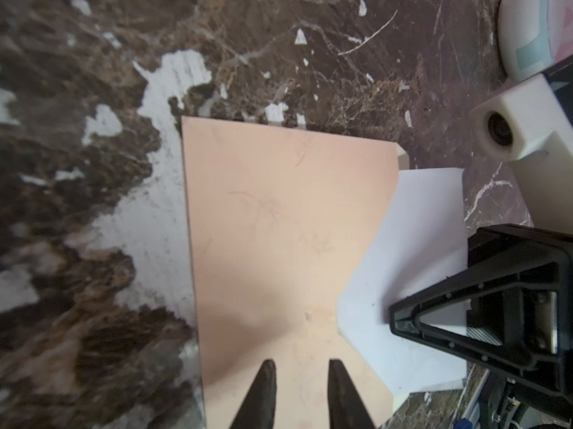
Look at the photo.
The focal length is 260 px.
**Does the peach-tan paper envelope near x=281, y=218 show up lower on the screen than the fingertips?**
no

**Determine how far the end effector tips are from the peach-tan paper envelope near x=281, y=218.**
5.9 cm

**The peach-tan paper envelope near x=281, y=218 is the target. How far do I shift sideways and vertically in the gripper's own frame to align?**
left 0.8 cm, up 3.8 cm

